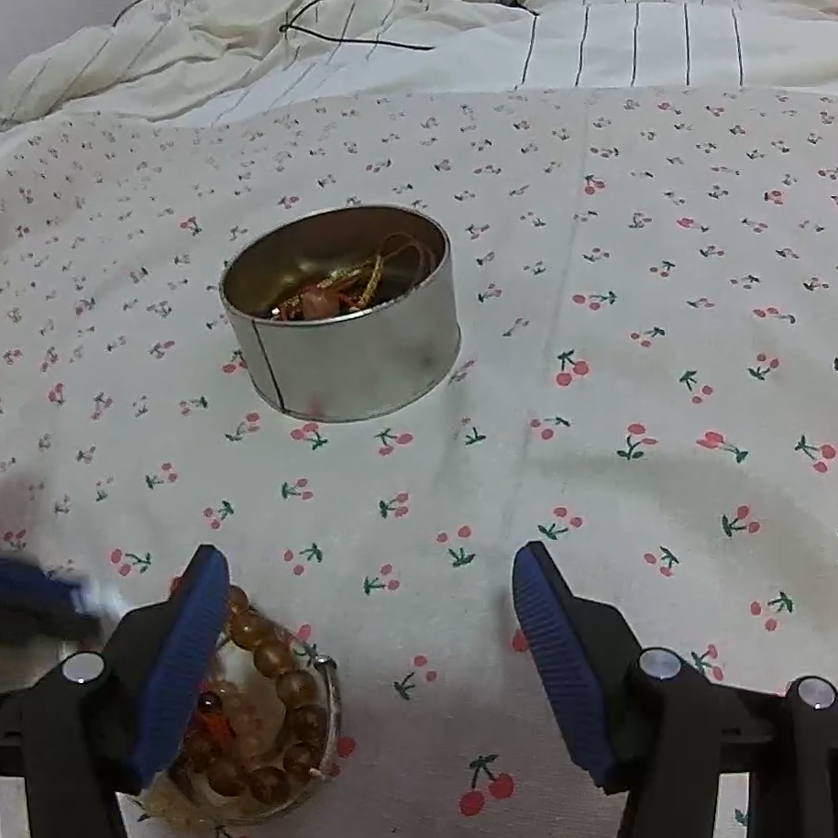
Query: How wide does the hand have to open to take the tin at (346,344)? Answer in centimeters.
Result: I'd put it at 8.7 centimeters.
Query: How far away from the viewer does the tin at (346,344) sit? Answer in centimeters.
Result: The camera is 20.0 centimeters from the tin at (346,344).
